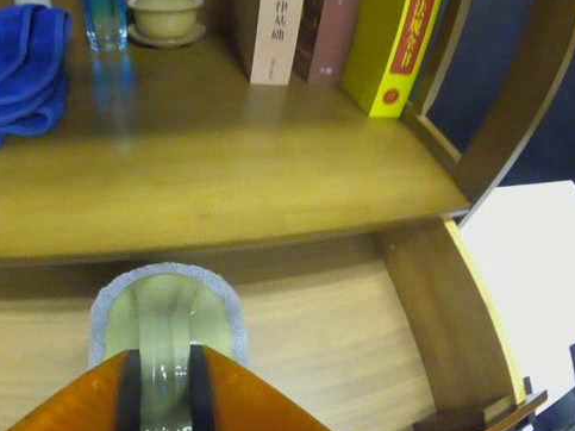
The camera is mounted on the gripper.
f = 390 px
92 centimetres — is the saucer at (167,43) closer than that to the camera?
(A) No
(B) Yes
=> (B)
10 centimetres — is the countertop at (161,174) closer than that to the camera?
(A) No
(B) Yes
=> (A)
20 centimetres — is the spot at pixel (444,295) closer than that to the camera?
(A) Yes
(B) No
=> (B)
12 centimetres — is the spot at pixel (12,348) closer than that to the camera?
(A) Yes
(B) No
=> (B)
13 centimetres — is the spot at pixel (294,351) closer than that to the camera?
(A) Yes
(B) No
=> (B)
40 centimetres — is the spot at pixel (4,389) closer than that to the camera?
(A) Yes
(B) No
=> (A)
